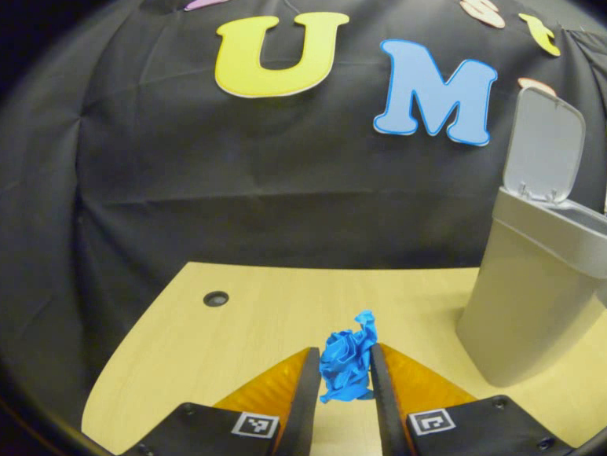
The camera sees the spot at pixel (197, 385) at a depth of 27.2 centimetres.
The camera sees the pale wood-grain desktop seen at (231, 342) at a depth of 36.7 centimetres.
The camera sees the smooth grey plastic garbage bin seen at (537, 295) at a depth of 18.2 centimetres.
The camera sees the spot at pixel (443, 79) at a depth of 48.7 centimetres.
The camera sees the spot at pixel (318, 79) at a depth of 51.6 centimetres.
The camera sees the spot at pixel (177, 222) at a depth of 64.9 centimetres.
